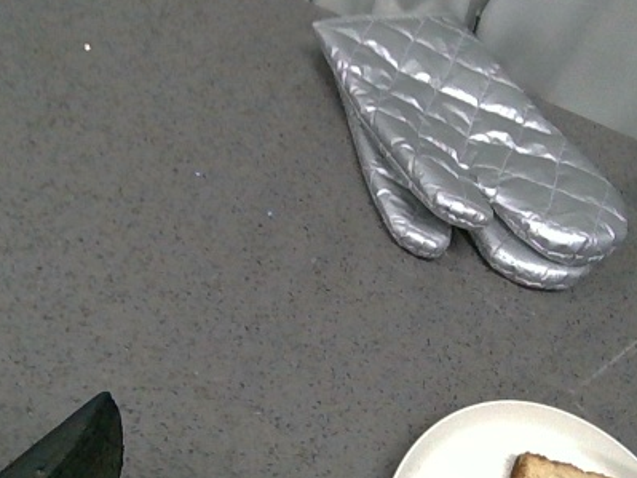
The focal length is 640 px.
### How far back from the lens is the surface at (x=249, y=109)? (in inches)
19.2 inches

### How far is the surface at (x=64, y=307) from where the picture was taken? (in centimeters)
33.8 centimeters

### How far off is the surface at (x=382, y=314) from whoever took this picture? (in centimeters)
39.6 centimeters

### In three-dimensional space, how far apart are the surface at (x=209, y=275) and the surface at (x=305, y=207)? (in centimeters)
9.2 centimeters

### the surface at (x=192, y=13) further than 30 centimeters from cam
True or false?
true

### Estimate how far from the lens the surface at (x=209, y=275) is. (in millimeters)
378 millimeters

